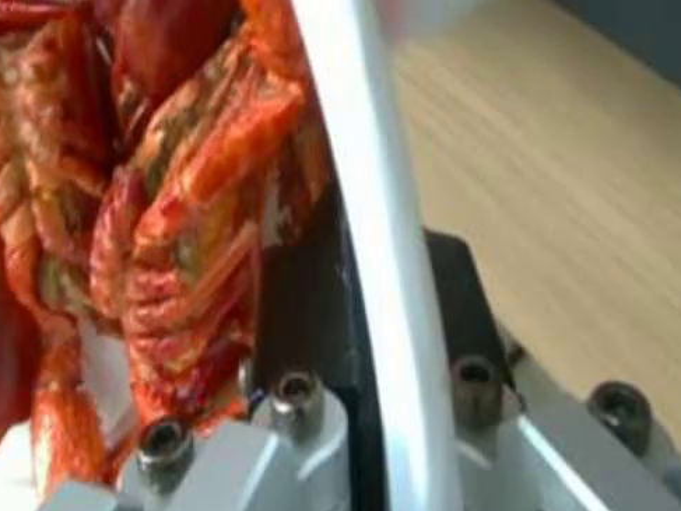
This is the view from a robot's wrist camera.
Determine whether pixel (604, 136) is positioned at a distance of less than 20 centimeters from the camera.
no
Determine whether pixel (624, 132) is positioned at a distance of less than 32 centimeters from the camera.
no
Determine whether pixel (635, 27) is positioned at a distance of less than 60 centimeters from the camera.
yes
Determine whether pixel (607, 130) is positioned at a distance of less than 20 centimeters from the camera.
no
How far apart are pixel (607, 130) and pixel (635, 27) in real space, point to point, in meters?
about 0.06 meters
